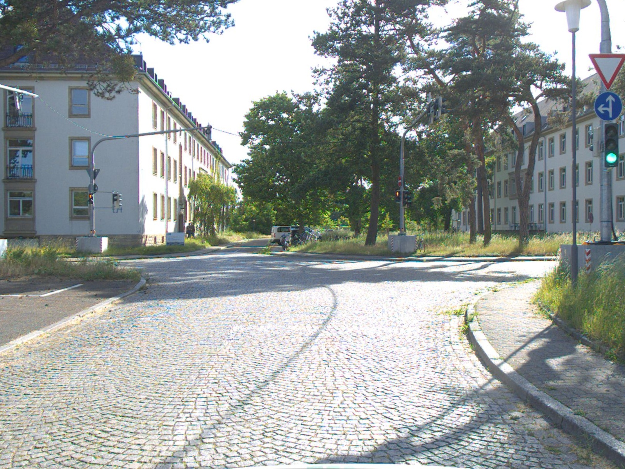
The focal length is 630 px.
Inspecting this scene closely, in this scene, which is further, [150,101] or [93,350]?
[150,101]

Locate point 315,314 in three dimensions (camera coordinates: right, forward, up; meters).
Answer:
(0.06, 11.09, -1.34)

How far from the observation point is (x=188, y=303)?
1326 cm

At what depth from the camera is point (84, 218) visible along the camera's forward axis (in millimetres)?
45707

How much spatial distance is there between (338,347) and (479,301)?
575 centimetres

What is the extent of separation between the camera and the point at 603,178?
58.8 meters

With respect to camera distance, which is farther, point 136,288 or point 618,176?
point 618,176

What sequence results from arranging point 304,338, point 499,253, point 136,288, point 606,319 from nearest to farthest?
point 606,319 < point 304,338 < point 136,288 < point 499,253

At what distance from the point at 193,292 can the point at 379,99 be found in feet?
87.0

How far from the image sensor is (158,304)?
13.1 metres

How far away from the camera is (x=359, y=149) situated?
39205 millimetres

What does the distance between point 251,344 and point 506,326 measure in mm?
3951

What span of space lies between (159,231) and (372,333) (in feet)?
147

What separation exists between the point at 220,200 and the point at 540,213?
37259mm

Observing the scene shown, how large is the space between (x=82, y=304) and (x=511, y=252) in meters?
25.7

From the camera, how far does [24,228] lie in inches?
1787

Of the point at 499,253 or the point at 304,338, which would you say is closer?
the point at 304,338

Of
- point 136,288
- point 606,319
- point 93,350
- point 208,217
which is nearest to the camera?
point 606,319

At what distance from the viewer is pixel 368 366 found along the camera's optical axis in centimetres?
717

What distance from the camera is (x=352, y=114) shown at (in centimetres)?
4182

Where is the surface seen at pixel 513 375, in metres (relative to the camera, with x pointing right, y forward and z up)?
(2.10, 6.57, -1.41)

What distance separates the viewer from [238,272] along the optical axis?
22.5 m

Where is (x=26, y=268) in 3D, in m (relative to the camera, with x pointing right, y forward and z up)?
(-8.73, 19.42, -0.99)
